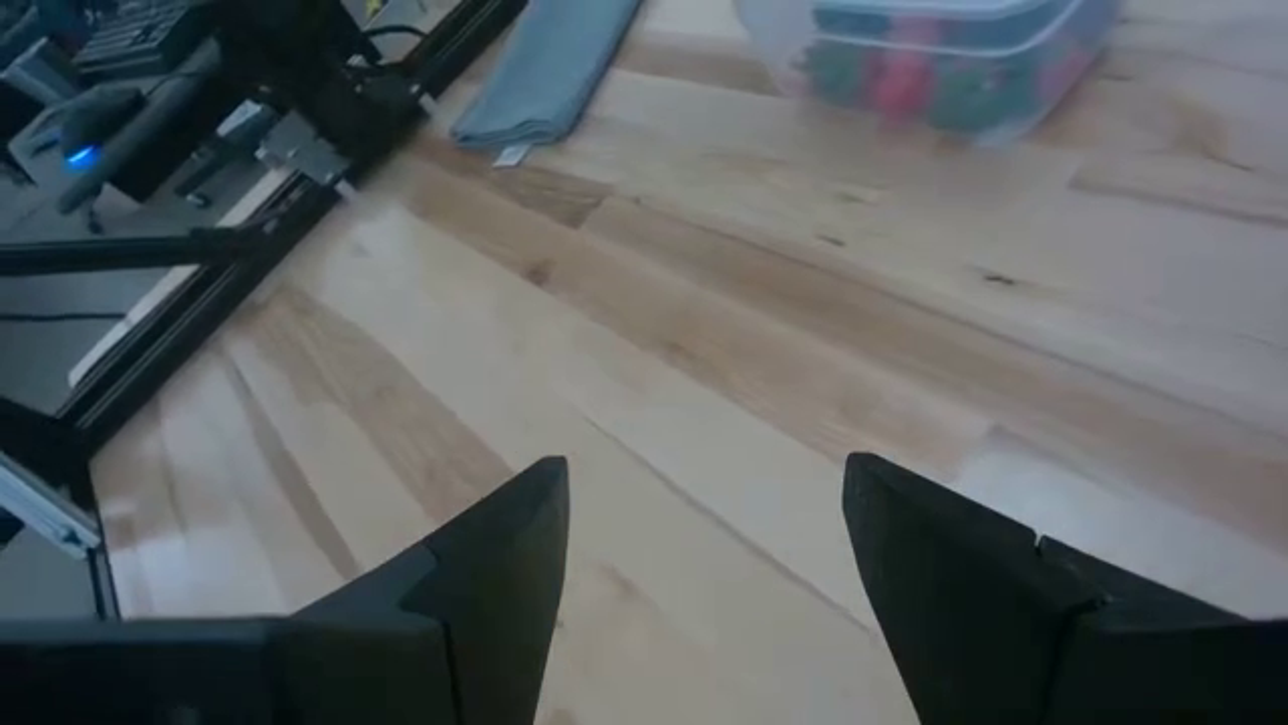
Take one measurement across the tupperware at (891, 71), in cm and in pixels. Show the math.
True size: about 15.2 cm
Edges: (771, 71), (1085, 71)
Size in pixels = 1085 - 771 = 314 px
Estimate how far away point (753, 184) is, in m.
0.365
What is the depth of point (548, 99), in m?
0.485
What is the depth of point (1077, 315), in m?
0.251
